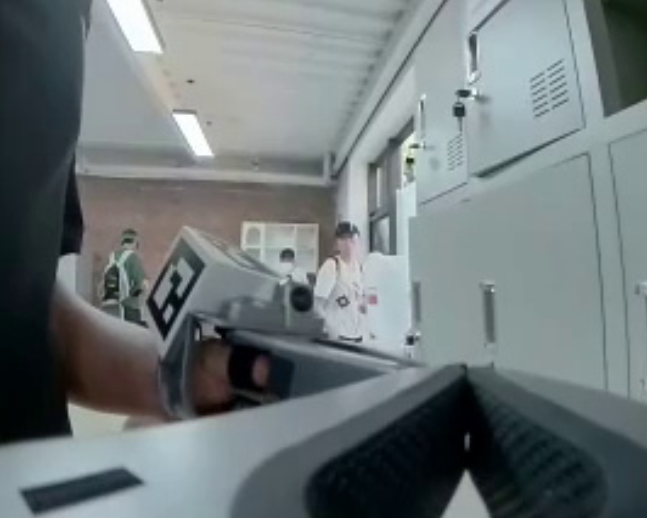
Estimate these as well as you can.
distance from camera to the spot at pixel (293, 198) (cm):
474.8
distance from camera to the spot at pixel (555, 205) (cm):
37.5
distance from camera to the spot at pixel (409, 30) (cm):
198.3
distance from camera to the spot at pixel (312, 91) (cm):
314.8
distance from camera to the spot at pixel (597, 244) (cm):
31.3
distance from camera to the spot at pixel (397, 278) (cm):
201.9
